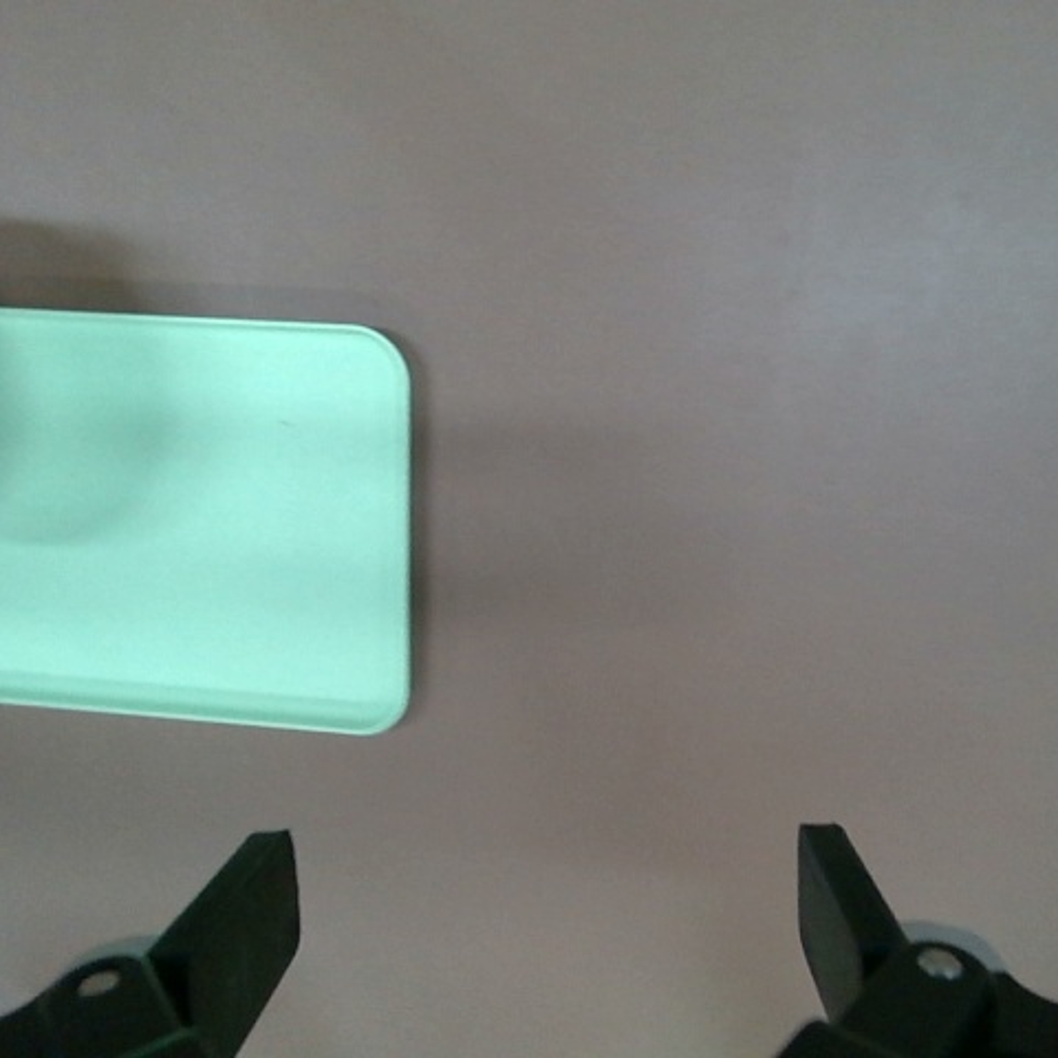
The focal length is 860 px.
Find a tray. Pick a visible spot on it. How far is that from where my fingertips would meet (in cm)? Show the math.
Where the fingertips would meet: at (549, 843), depth ≈ 16.4 cm
Tray: at (155, 519), depth ≈ 55.4 cm
Ahead = object depth - fingertip depth = 55.4 - 16.4 = 39.0 cm
Right of the fingertips ≈ -28.3 cm
Down from the fingertips ≈ -6.9 cm
Straight-line distance = sqrt(ahead^2 + right^2 + down^2) = sqrt(39.0^2 + (-28.3)^2 + (-6.9)^2) = 48.7 cm
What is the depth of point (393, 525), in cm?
54.1
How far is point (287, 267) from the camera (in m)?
0.52
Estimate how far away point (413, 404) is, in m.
0.53
